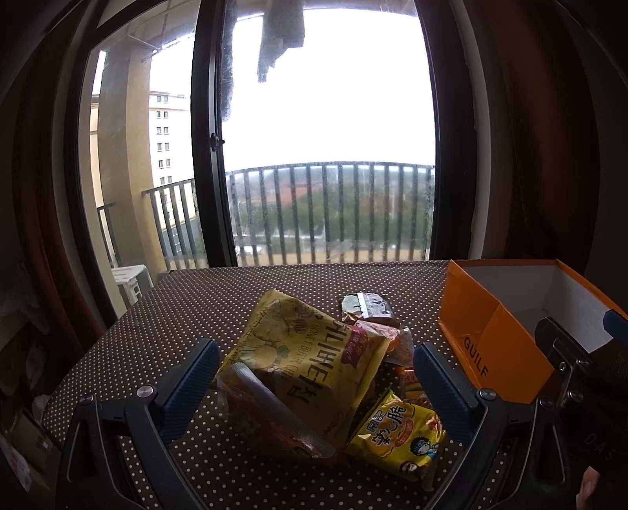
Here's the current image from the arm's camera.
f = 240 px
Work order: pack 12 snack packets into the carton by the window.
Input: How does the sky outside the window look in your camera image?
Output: Overexposed and almost pure white.
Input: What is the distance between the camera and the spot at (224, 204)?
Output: around 700 mm
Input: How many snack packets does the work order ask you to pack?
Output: 12 packets
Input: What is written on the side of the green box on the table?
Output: The box is orange, not green, and it reads "GULF".
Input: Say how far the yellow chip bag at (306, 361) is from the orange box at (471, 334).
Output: around 217 mm
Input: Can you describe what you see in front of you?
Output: A table with a dark polka-dot cover holds a pile of packaged items, including yellow packets, next to an open orange box. Behind it, a large window looks out onto a balcony with a metal railing, with greenery and a pale building beyond. Dark reddish curtains hang on either side.
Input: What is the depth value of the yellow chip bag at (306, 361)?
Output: around 215 mm
